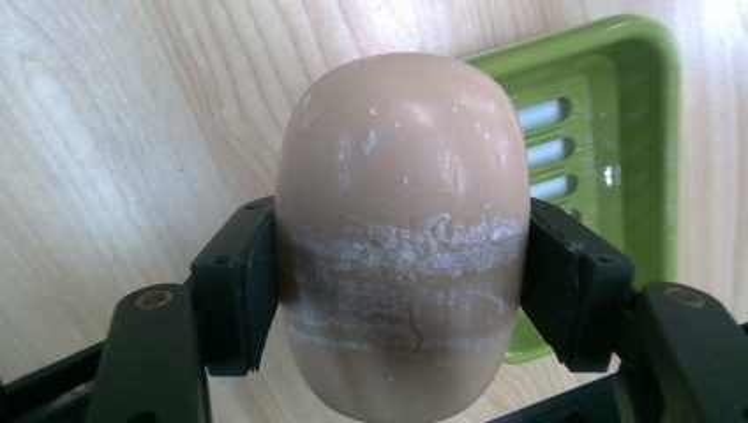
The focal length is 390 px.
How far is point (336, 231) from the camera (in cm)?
7.6
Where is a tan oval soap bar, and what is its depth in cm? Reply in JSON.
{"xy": [403, 194], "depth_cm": 7.1}
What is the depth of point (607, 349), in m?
0.074
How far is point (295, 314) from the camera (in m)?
0.087
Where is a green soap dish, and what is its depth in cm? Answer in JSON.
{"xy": [588, 78], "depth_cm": 15.9}
